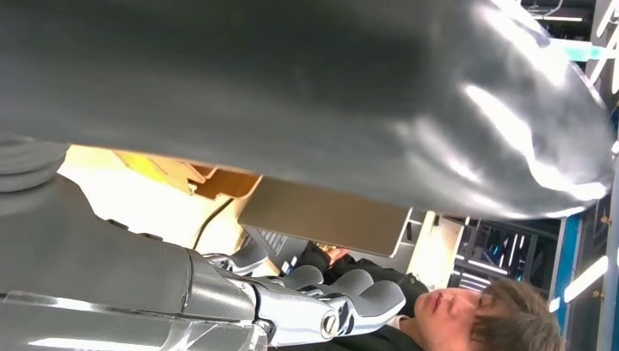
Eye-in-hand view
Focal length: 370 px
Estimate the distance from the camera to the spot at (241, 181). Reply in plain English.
The camera sees the spot at (241, 181) at a depth of 303 mm.
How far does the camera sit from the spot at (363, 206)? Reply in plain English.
From the look of it, the spot at (363, 206) is 420 mm from the camera.
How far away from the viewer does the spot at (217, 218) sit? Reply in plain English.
The distance between the lens and the spot at (217, 218) is 513 mm.
